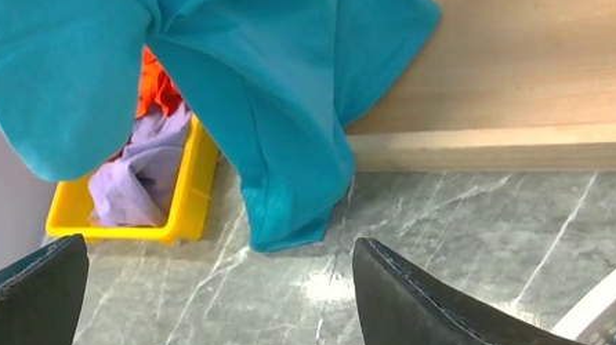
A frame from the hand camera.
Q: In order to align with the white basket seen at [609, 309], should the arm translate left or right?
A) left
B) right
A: B
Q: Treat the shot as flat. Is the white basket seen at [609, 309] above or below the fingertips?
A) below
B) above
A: A
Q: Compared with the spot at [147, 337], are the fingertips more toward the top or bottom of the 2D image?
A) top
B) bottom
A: A
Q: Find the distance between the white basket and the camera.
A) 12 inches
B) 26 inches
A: A
